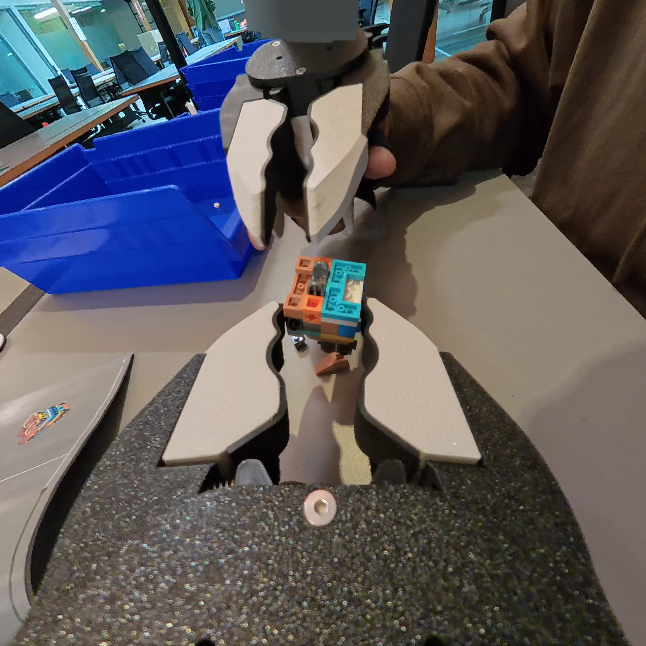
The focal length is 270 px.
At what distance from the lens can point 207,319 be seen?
0.254 m

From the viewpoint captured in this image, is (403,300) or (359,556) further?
(403,300)

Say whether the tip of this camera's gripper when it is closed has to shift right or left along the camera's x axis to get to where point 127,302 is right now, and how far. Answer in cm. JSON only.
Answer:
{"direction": "left", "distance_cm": 21.4}

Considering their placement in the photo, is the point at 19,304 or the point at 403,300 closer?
the point at 403,300

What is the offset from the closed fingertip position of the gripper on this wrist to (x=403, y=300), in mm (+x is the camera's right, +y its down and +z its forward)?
(65, -8, 75)

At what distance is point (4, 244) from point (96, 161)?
7.92 inches

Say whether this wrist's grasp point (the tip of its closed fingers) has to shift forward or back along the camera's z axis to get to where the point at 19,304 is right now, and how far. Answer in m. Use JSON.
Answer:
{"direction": "forward", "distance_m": 0.197}

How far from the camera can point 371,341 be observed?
98 millimetres

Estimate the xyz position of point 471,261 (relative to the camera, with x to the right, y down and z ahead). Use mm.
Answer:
(126, -52, 229)

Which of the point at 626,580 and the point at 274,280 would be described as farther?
the point at 274,280

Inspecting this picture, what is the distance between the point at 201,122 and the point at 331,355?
351 millimetres

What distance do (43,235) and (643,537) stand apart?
448mm

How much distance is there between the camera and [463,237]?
25.0 centimetres

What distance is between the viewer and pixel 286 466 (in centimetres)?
15.9

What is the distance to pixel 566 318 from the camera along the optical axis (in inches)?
7.11

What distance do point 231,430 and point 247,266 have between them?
0.248 metres

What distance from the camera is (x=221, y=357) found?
91 millimetres

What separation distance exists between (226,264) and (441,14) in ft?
19.706

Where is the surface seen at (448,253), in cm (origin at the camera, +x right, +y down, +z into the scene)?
(11.2, -6.2, 24.2)

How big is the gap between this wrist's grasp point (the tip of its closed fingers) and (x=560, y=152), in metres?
0.245

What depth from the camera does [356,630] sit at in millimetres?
37

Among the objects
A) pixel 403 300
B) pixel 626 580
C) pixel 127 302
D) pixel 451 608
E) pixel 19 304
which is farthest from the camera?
pixel 19 304

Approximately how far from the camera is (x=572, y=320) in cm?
17.8

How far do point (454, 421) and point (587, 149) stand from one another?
25.8cm

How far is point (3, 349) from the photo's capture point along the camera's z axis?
0.290 metres

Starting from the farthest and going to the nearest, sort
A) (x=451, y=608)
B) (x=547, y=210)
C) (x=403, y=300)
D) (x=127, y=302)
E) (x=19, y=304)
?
(x=19, y=304) > (x=127, y=302) > (x=547, y=210) > (x=403, y=300) > (x=451, y=608)

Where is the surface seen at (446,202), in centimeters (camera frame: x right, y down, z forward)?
(13.2, -12.8, 28.9)
